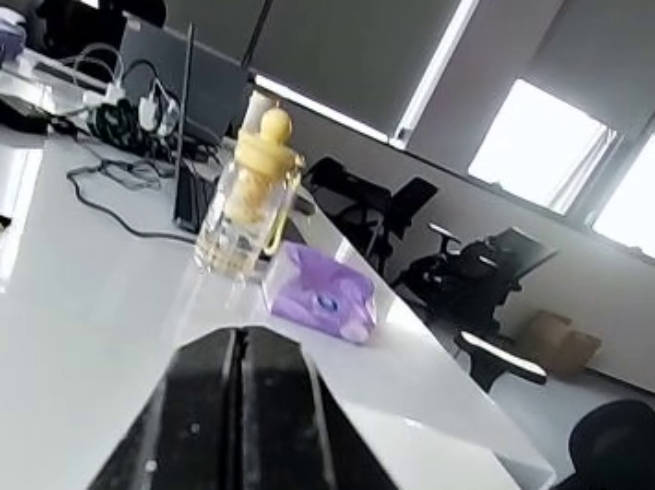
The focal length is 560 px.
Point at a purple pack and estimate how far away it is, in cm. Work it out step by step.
Location: (316, 291)
Edge pixels: (268, 272), (375, 313)
Size in pixels = √((375 - 268)² + (313 - 272)²) = 115 px
Physical size ≈ 12.8 cm
Depth = focal length × physical size / size in pixels = 560 × 12.8 / 115 = 62.3 cm
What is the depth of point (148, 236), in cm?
65.9
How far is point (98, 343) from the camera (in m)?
0.41
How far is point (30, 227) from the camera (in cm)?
54.6
